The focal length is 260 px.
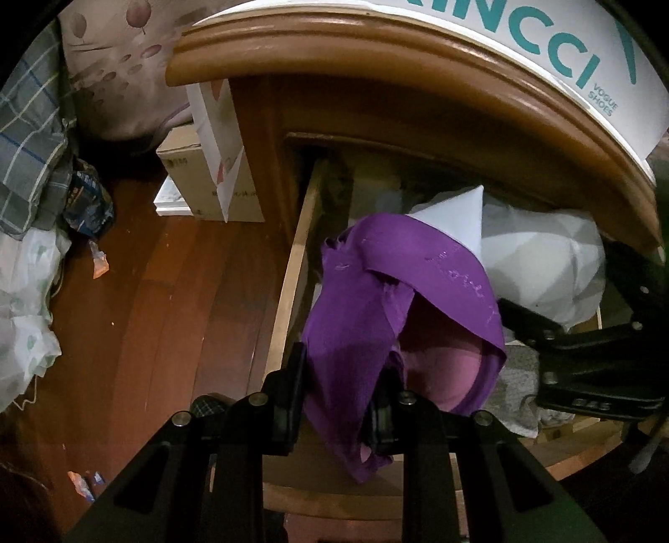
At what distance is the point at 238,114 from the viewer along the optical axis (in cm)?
12.1

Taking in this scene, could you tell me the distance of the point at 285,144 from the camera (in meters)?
0.146

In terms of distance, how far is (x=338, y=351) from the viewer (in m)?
0.099

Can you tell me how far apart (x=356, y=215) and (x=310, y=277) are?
0.104 meters

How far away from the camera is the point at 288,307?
0.562 ft

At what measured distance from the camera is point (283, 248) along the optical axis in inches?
10.76

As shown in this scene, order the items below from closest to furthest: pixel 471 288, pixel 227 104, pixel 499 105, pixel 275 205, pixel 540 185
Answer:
pixel 499 105
pixel 471 288
pixel 540 185
pixel 227 104
pixel 275 205

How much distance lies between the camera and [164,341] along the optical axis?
1.506 ft

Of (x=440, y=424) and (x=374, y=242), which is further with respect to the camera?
(x=374, y=242)

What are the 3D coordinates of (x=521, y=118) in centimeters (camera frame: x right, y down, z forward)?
(7.6, -6.7, 6.7)

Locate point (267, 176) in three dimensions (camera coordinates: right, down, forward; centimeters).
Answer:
(-4.9, -7.9, 17.5)

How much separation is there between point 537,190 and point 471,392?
144 mm

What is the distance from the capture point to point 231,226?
567 millimetres

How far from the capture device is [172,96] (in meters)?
0.365

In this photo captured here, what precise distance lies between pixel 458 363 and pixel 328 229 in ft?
0.628

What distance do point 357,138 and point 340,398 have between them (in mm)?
135

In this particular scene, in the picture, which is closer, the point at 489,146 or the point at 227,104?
the point at 489,146

